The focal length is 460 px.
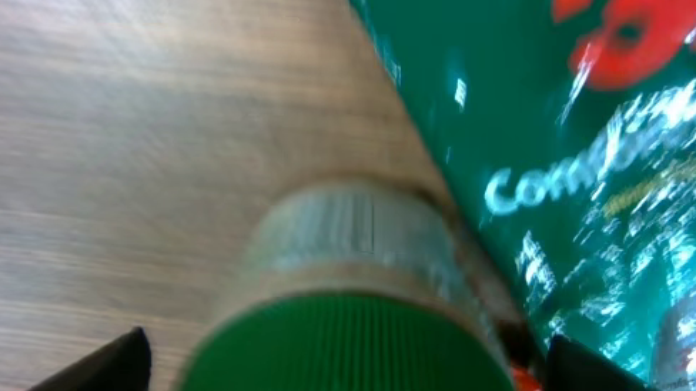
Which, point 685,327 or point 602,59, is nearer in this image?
point 602,59

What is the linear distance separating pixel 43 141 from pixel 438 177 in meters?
0.12

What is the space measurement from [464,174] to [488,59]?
29 mm

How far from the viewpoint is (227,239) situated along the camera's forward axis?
147 millimetres

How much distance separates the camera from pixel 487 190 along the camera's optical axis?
117 mm

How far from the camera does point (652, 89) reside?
0.10m

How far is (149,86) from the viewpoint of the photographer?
13.1 cm

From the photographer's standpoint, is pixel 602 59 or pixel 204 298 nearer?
pixel 602 59

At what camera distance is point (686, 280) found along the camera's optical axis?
4.96 inches

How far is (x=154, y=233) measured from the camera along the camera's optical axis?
0.15 meters

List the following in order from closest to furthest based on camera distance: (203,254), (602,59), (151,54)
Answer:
(602,59)
(151,54)
(203,254)

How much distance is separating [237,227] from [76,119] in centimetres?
5.7

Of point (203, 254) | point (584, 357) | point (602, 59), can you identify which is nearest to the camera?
point (584, 357)

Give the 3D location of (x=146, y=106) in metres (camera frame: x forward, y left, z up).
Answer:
(0.133, 0.058, 0.026)

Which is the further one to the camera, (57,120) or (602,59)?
(57,120)

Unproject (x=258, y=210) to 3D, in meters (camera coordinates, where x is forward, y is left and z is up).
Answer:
(0.143, 0.028, -0.005)

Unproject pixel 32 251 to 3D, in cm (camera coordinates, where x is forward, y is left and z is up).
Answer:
(15.3, 10.5, -1.9)

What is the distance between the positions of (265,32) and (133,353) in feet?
0.28

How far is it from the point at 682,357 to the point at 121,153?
0.18m

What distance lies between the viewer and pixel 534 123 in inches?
4.31

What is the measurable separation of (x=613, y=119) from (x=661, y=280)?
5.0 cm

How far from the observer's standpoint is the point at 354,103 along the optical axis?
0.425 feet

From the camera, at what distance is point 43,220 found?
0.486 ft
